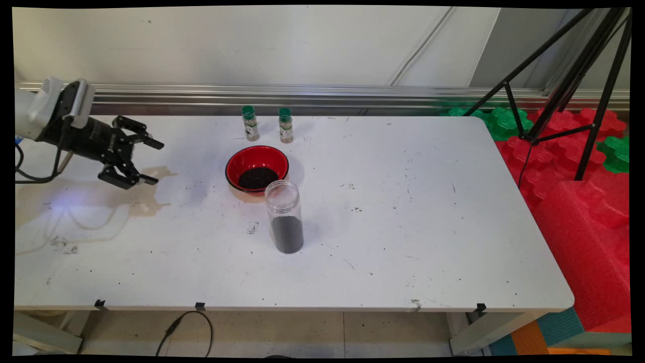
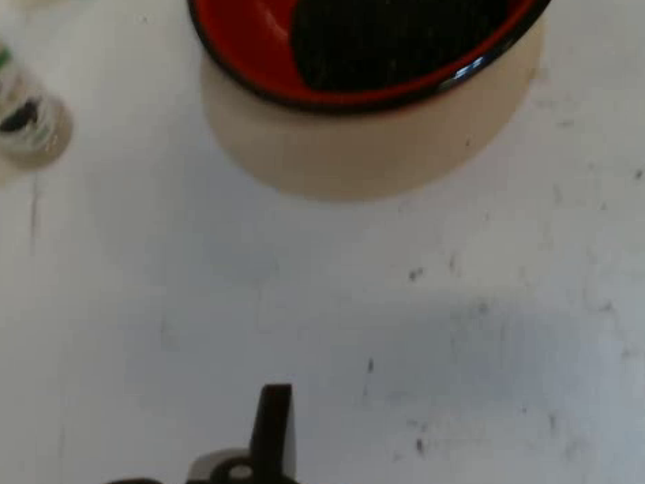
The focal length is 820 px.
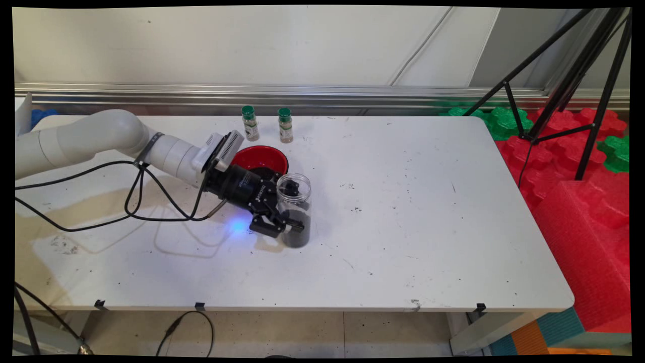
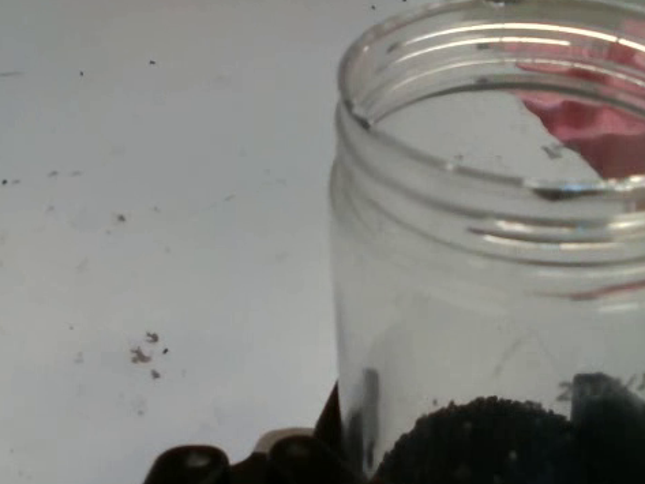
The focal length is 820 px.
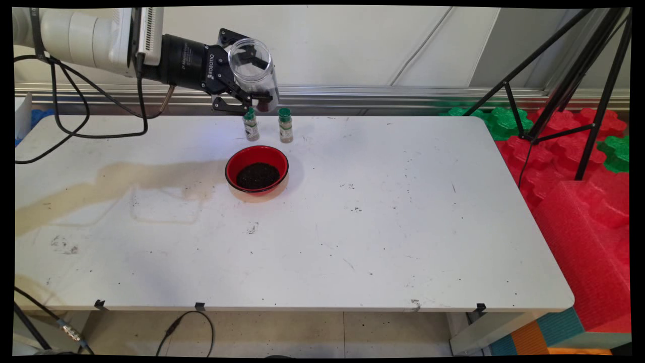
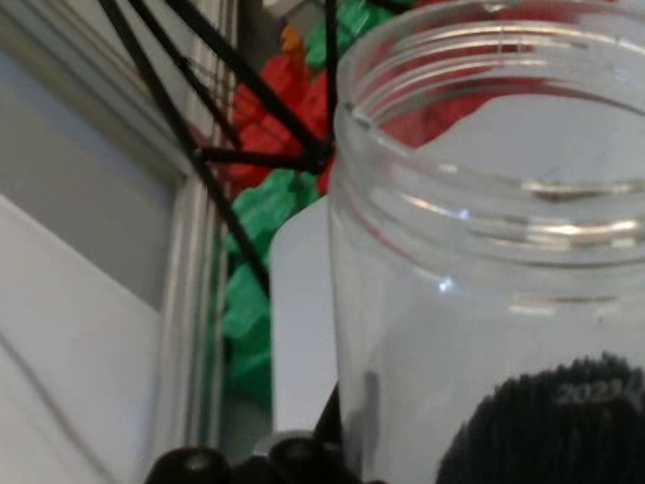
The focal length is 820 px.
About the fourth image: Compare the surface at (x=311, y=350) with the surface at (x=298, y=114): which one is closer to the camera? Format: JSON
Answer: {"value": "surface at (x=311, y=350)"}
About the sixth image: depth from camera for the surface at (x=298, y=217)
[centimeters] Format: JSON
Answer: {"value_cm": 92.0}
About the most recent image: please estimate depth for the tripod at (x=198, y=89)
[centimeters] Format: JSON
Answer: {"value_cm": 112.1}
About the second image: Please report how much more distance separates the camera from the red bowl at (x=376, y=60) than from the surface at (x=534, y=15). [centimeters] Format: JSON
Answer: {"value_cm": 6.5}
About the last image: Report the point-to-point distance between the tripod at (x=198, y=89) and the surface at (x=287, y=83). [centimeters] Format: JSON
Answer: {"value_cm": 20.4}
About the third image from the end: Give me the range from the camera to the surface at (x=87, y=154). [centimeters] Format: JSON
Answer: {"value_cm": 43.9}
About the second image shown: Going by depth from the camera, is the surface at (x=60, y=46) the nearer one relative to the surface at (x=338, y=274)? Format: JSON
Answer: {"value": false}
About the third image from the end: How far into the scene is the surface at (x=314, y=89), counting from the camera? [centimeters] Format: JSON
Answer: {"value_cm": 49.3}
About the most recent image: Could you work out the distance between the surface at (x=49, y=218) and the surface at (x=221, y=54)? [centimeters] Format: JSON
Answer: {"value_cm": 27.5}
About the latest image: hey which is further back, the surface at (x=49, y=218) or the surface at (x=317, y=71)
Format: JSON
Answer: {"value": "surface at (x=317, y=71)"}
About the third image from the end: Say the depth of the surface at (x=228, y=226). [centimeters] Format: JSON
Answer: {"value_cm": 39.0}
